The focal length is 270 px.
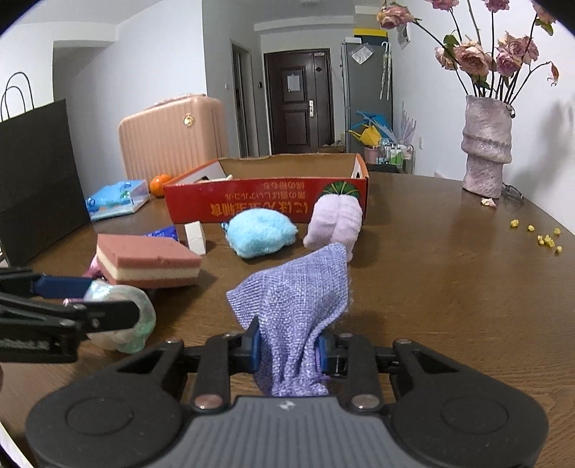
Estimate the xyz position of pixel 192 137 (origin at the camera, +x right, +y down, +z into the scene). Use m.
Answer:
(-0.234, -0.300, 0.577)

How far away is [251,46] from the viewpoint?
3.237 m

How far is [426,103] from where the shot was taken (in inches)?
53.99

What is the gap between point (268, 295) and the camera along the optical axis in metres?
0.124

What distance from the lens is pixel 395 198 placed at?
473mm

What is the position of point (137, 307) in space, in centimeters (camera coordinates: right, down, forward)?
(-10.0, 3.1, 15.5)

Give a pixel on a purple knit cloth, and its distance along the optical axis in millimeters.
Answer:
[298,288], 125 millimeters

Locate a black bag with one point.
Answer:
(36, 172)

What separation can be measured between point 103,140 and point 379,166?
11.764 ft

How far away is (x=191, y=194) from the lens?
0.393m

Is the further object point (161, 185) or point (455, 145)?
point (455, 145)

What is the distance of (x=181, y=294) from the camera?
0.261 meters

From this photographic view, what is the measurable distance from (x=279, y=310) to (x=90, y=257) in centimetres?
39.7

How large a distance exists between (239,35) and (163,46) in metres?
1.291

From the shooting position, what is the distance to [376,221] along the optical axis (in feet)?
1.269

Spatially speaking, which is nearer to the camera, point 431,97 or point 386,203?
point 386,203

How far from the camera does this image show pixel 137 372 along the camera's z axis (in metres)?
0.069

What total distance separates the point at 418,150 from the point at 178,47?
8.750ft

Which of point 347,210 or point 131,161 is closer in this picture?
point 347,210
